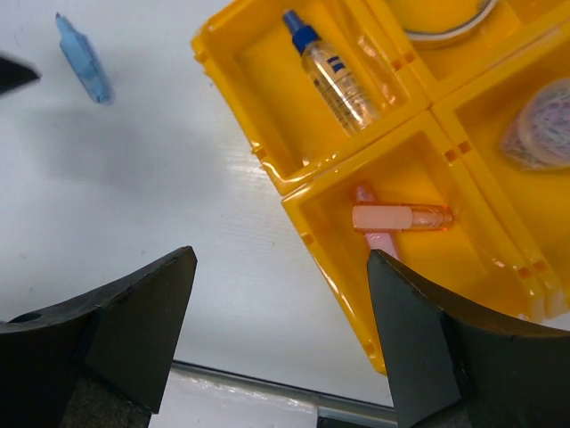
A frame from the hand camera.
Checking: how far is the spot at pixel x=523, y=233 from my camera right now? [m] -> ~0.218 m
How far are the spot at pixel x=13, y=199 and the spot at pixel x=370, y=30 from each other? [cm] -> ~43.2 cm
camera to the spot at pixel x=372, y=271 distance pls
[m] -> ~0.140 m
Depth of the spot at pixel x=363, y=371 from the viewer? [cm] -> ~32.4 cm
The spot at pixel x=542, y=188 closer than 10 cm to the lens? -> No
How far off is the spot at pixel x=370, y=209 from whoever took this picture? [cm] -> ~28.5 cm
